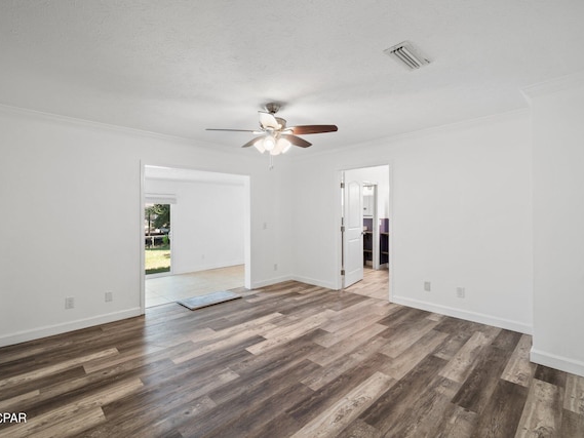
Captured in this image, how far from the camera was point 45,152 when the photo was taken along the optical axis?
3.17m

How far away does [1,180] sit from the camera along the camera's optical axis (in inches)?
115

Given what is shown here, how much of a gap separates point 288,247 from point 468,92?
160 inches

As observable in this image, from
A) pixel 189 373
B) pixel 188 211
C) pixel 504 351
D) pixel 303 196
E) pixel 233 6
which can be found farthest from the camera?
pixel 188 211

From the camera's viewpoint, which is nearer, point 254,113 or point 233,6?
point 233,6

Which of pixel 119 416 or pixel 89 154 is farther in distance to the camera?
pixel 89 154

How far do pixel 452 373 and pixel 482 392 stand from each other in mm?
278

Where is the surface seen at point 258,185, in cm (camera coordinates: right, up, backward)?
(-67, 66, -547)

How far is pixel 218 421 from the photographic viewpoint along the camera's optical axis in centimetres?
191

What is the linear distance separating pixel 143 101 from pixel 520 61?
3.34m

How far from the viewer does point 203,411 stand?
1999 mm

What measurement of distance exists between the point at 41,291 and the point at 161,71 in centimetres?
289

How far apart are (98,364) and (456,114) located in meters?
4.68

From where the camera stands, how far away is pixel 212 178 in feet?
24.2

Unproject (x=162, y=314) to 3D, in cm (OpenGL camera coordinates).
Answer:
(-186, -137, -397)

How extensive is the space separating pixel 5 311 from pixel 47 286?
41cm

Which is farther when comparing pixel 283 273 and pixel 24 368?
pixel 283 273

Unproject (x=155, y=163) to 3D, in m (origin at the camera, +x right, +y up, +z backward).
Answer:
(-2.00, 0.81, -4.04)

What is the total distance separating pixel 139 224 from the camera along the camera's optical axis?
3.88 meters

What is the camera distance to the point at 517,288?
11.3 feet

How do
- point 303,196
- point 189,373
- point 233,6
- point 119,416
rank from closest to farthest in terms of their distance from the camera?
point 233,6 → point 119,416 → point 189,373 → point 303,196

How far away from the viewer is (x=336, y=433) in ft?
5.99

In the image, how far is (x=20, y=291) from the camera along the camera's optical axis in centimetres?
302
